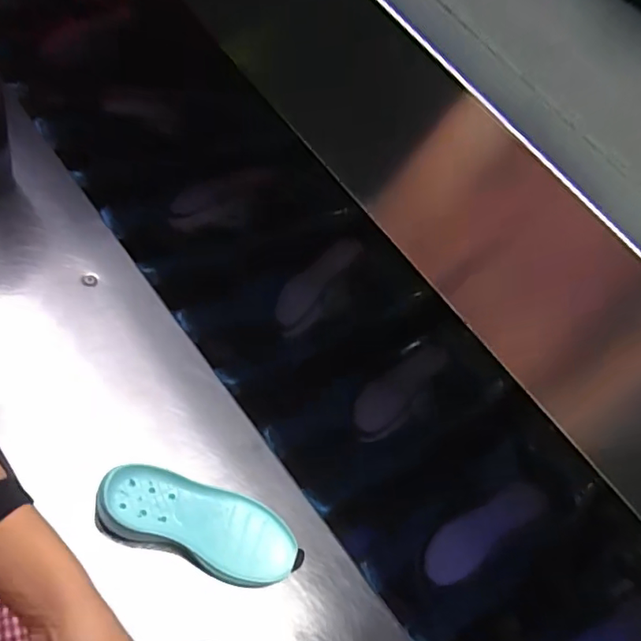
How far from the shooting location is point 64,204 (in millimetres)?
717

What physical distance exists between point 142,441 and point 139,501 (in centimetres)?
7.7

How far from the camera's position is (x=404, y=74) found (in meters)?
0.507

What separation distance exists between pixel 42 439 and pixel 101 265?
22.9 centimetres

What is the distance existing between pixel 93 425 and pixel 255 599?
247mm

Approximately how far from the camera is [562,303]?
0.631m

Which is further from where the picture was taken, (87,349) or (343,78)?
(87,349)

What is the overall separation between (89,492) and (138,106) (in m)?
0.615

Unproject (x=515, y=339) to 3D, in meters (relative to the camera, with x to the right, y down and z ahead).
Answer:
(0.228, 0.028, 0.673)

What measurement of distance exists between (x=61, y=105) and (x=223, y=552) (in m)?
0.729

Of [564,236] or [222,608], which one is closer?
[222,608]

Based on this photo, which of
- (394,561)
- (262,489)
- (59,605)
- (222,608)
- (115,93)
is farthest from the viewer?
(115,93)

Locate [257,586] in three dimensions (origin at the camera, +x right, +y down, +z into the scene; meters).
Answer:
(-0.062, 0.262, 0.501)

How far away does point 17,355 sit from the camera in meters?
0.575

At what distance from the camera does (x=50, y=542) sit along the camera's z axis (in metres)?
0.300

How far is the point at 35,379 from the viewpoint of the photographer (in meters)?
0.566

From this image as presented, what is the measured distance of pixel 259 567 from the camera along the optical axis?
0.496 metres

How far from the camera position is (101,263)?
0.669m

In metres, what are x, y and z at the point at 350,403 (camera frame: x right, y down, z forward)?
(0.037, 0.112, 0.716)

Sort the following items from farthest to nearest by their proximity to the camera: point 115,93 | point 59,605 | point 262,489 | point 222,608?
point 115,93
point 262,489
point 222,608
point 59,605

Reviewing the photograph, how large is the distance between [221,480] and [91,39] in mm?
917

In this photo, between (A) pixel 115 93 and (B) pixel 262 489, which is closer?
(B) pixel 262 489

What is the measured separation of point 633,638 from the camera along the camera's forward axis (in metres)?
0.629
